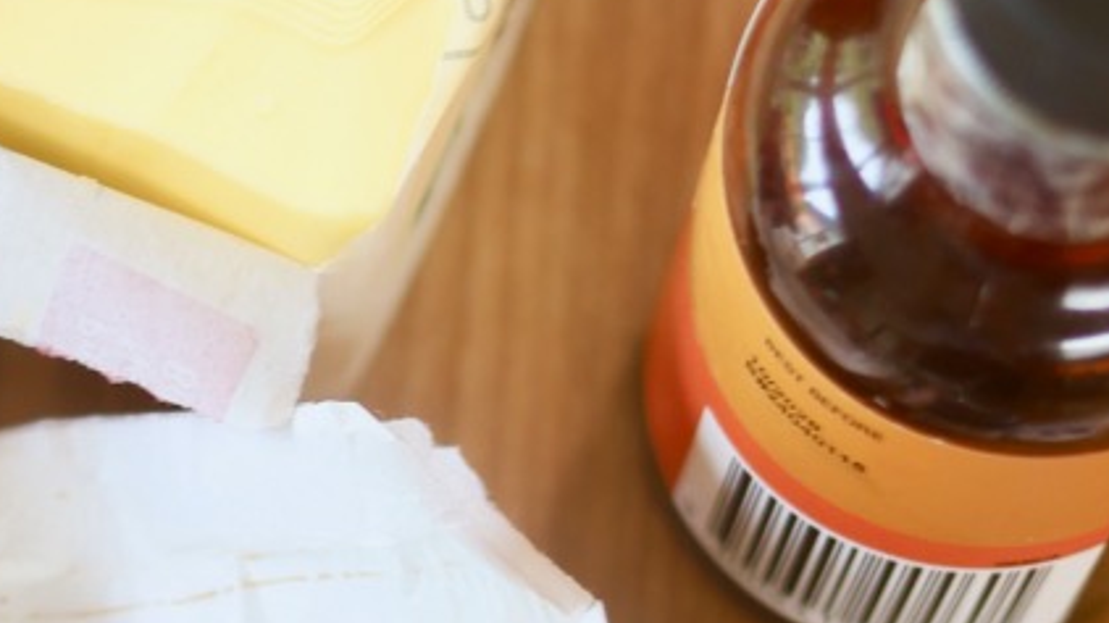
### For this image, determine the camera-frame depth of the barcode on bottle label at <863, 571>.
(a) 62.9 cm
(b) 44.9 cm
(b)

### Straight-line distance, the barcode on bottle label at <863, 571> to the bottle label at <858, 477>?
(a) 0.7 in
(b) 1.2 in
(a)

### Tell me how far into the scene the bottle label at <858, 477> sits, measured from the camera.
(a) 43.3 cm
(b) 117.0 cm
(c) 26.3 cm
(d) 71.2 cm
(a)

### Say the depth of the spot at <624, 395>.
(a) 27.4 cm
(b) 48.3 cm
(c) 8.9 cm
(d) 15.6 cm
(b)

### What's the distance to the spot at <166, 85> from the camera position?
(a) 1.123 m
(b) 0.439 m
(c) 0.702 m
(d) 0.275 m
(b)

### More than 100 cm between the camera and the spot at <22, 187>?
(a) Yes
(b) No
(b)

